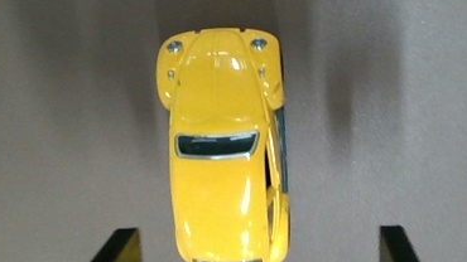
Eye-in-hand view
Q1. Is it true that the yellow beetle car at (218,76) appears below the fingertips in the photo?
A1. Nope

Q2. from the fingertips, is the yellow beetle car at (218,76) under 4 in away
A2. Yep

